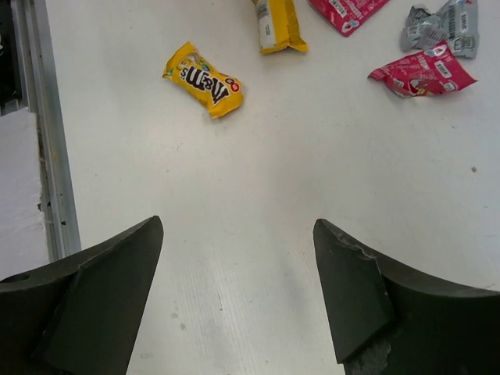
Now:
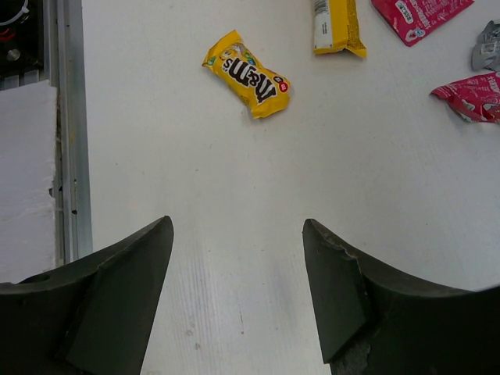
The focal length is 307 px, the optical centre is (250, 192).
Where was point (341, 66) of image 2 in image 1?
[287, 62]
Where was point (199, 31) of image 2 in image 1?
[158, 46]
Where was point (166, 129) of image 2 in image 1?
[137, 138]
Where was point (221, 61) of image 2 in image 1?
[178, 71]
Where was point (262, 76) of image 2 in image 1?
[214, 79]
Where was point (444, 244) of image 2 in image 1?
[392, 209]
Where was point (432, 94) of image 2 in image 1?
[370, 77]
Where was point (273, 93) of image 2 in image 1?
[226, 93]
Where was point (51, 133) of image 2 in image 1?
[34, 155]
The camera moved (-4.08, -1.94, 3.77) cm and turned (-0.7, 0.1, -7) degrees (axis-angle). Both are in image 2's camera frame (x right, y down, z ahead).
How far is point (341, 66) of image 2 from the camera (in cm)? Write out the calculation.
In image 1: (287, 62)
Lens distortion: small
With the camera's turn undone = (287, 62) rotated by (0.7, -0.1, 7) degrees = (303, 63)
Parallax in x = 303 − 341 = -38 px
Pixels from centre = 303 − 250 = 53 px
Depth = (focal length × move right − pixels from centre × move ahead) / parallax = (307 × (-4.08) − 53 × 3.77) / (-38) = (-1252.56 − 199.81) / (-38) = -1452.37 / (-38) = 38.2 cm
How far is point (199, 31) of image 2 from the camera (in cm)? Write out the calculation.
In image 1: (158, 46)
Lens distortion: small
With the camera's turn undone = (158, 46) rotated by (0.7, -0.1, 7) degrees = (176, 31)
Parallax in x = 176 − 199 = -23 px
Pixels from centre = 176 − 250 = -74 px
Depth = (focal length × move right − pixels from centre × move ahead) / parallax = (307 × (-4.08) − (-74) × 3.77) / (-23) = (-1252.56 − (-278.98)) / (-23) = -973.58 / (-23) = 42.3 cm
